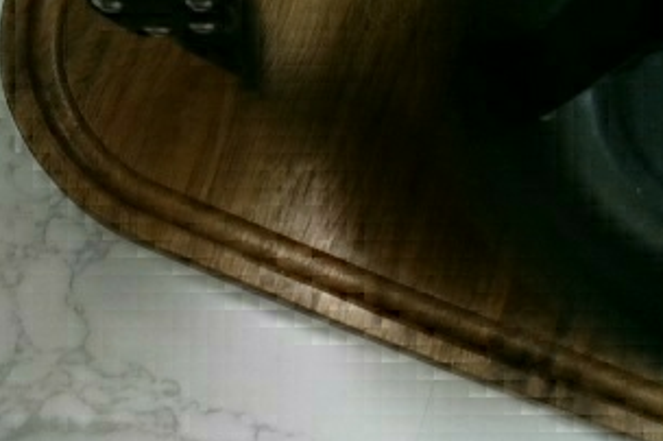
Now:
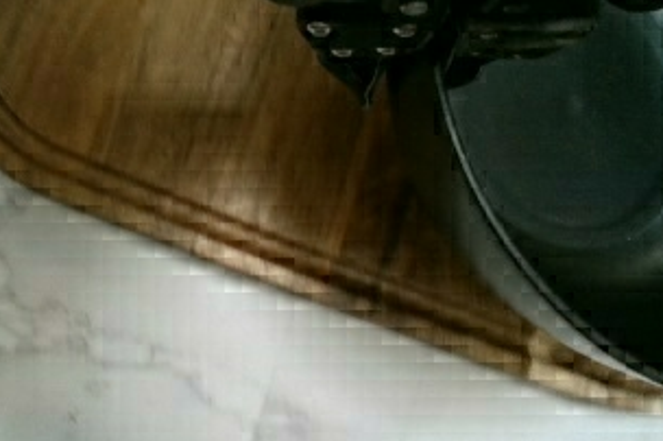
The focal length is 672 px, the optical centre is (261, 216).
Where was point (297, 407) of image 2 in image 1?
out of view
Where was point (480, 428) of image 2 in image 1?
out of view
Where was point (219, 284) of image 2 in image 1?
[336, 349]
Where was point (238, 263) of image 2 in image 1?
[368, 325]
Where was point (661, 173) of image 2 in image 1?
out of view
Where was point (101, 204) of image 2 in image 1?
[200, 250]
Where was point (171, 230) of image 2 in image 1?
[284, 284]
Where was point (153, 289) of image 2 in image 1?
[257, 353]
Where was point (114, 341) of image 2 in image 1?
[209, 418]
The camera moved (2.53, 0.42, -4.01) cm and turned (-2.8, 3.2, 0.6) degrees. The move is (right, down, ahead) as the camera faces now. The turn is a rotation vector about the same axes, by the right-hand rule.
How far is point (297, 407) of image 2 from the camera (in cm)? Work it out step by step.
In image 1: out of view, so can't triangulate
Depth ≈ 23.2 cm
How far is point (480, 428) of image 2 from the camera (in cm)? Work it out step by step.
In image 1: out of view, so can't triangulate
Depth ≈ 24.0 cm
